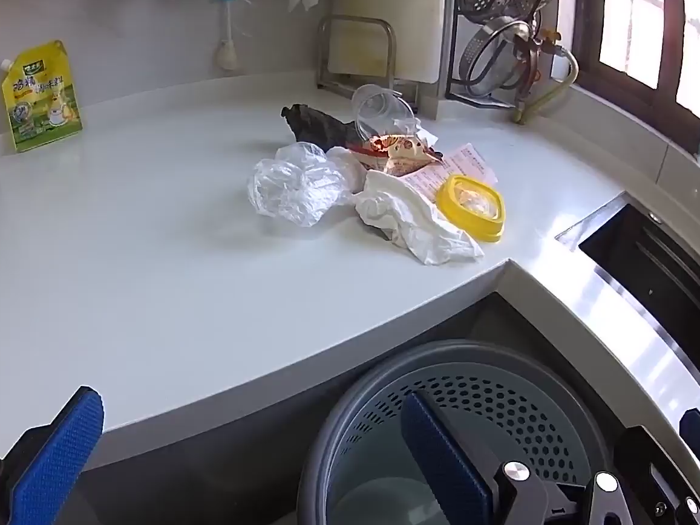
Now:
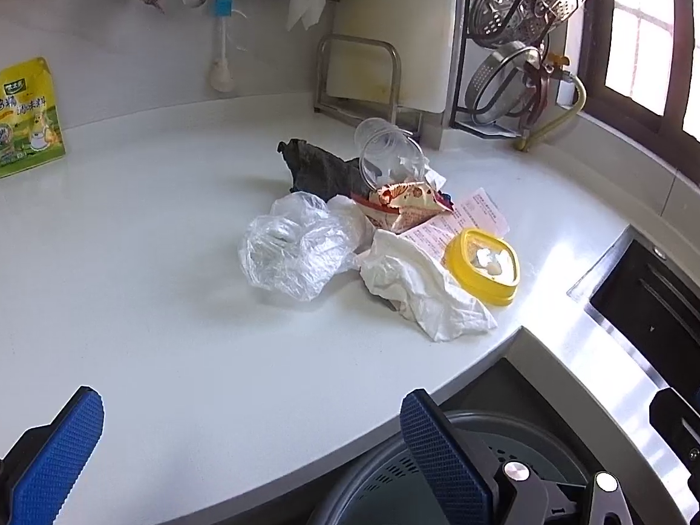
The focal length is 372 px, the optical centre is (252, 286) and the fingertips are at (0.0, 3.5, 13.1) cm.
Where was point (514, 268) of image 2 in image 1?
[500, 209]
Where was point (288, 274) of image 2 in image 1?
[291, 204]
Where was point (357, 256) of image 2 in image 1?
[352, 195]
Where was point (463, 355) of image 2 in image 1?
[451, 278]
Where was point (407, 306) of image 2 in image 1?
[398, 234]
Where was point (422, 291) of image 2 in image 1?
[411, 221]
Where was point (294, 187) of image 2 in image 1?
[296, 141]
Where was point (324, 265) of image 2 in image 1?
[322, 197]
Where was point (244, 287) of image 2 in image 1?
[252, 220]
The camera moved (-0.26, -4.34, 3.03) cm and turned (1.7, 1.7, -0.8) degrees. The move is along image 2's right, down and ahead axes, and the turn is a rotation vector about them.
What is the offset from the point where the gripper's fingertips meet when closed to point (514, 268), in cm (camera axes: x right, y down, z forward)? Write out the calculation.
Match in image 1: (500, 209)
Lens distortion: too large to triangulate
Depth ≈ 25.6 cm
Right of the camera ≈ 22.0 cm
Down from the camera ≈ -1.5 cm
Offset = (right, down, depth) − fingertips = (22.0, -1.5, 25.6) − (0.0, 3.5, 13.1) = (22.0, -5.0, 12.5) cm
Is that point where the fingertips would close? no
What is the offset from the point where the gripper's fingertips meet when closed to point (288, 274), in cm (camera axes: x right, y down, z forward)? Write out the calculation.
Match in image 1: (291, 204)
Lens distortion: small
Corrected for the turn = (291, 204) rotated by (-1.7, -1.7, 0.8) degrees = (281, 216)
Disparity in y = 216 − 274 = -58 px
Pixels from centre = 216 − 286 = -70 px
Depth = (focal length × move down − pixels from centre × move ahead) ÷ disparity = (372 × (-4.34) − (-70) × 3.03) ÷ (-58) = (-1614.48 − (-212.1)) ÷ (-58) = -1402.38 ÷ (-58) = 24.2 cm
Right of the camera = (x − centre x) × depth ÷ focal length = (288 − 252) × 24.2 ÷ 372 = 2.3 cm
Down from the camera = (y − centre y) × depth ÷ focal length = (274 − 286) × 24.2 ÷ 372 = -0.8 cm
Offset = (right, down, depth) − fingertips = (2.3, -0.8, 24.2) − (0.0, 3.5, 13.1) = (2.3, -4.3, 11.1) cm
Is that point where the fingertips would close? no
